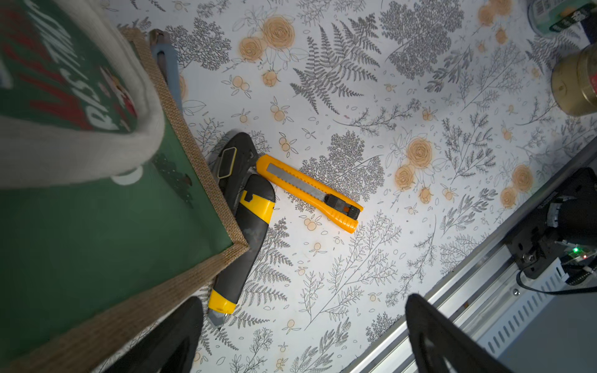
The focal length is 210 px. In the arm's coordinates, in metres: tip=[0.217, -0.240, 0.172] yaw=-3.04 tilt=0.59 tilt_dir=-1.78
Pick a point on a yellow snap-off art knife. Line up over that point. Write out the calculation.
Yellow snap-off art knife: pixel (310, 190)
Spot straight below the gripper: (274, 242)
Gap right in the image ≈ 0.041 m
Gap up in the image ≈ 0.059 m
Image right, in the arm's axes = (cos(yaw), sin(yaw)) = (cos(-3.04), sin(-3.04)) = (-0.995, -0.101)
Image up, in the arm's axes = (-sin(yaw), cos(yaw)) = (0.101, -0.995)
Move = gap right × image right + gap up × image up = 0.041 × (-0.995, -0.101) + 0.059 × (0.101, -0.995) = (-0.035, -0.063) m
New position = tip + move = (0.217, -0.240) + (-0.035, -0.063) = (0.182, -0.303) m
Length of the move = √((-0.035)² + (-0.063)²) = 0.072 m
Already lined up (within 0.02 m)? 0.072 ≥ 0.02, so no
